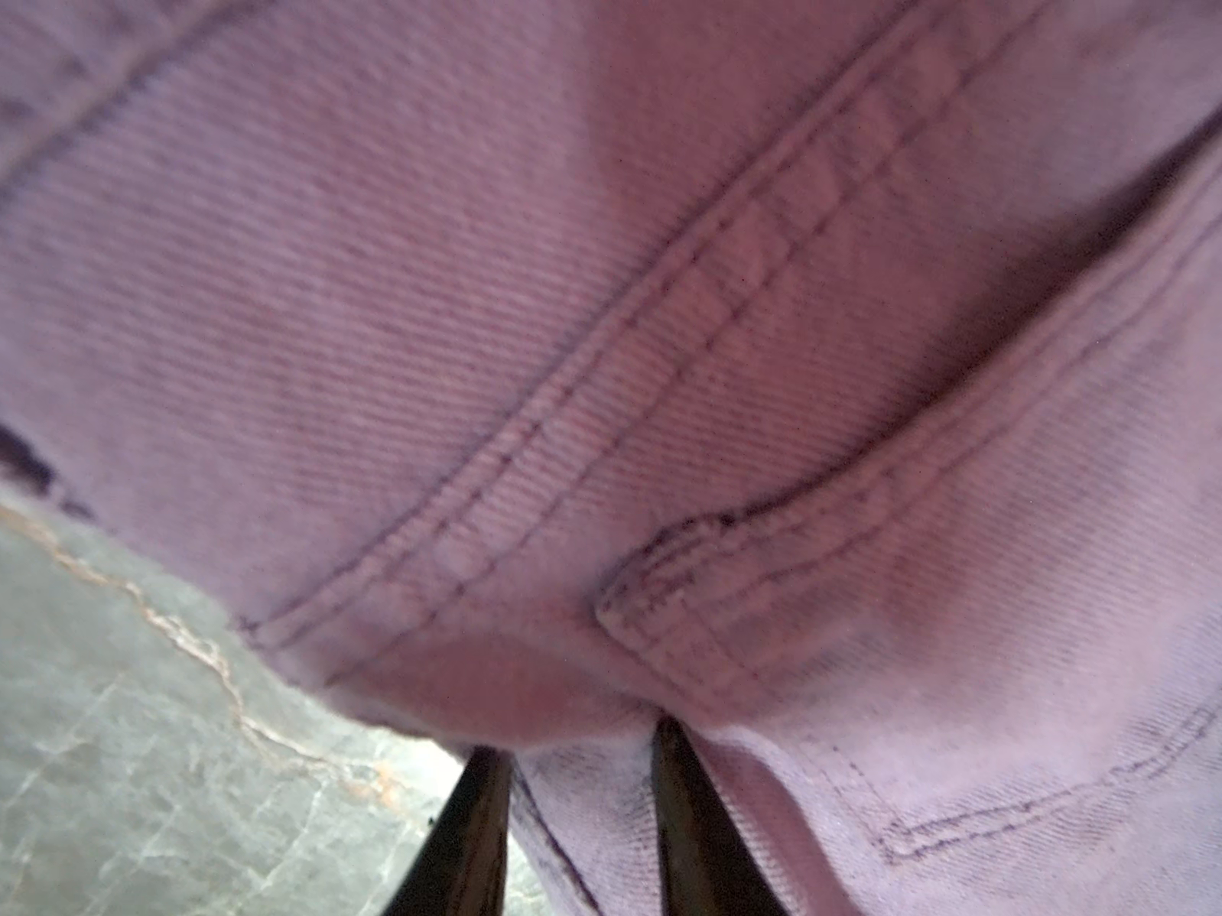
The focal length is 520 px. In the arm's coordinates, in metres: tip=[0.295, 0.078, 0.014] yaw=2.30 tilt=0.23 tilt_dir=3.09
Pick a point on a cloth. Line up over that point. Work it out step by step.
Cloth: at (554, 396)
Going straight down, the gripper lands at: (577, 753)
Gap right in the picture: about -0.004 m
Gap up in the picture: about 0.063 m
Picture right, in the arm's axes = (cos(yaw), sin(yaw)) = (cos(2.30), sin(2.30)) = (-0.666, 0.746)
Picture up, in the arm's axes = (-sin(yaw), cos(yaw)) = (-0.746, -0.666)
Move = gap right * picture right + gap up * picture up = -0.004 * (-0.666, 0.746) + 0.063 * (-0.746, -0.666) = (-0.044, -0.045) m
Target = tip + move = (0.295, 0.078) + (-0.044, -0.045) = (0.251, 0.033) m
Length of the move = sqrt((-0.044)^2 + (-0.045)^2) = 0.063 m
Lined up before the move (within 0.02 m)? 0.063 >= 0.02, so no
